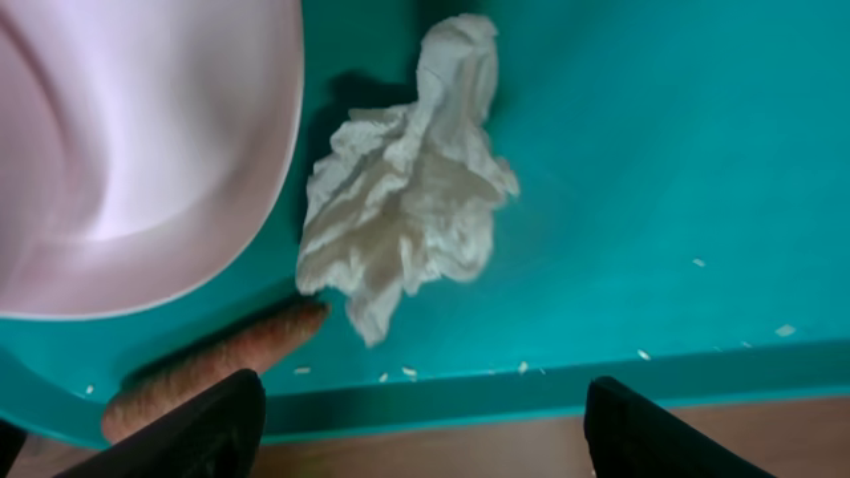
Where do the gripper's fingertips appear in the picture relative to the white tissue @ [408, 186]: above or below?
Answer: below
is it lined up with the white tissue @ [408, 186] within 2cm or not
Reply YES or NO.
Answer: NO
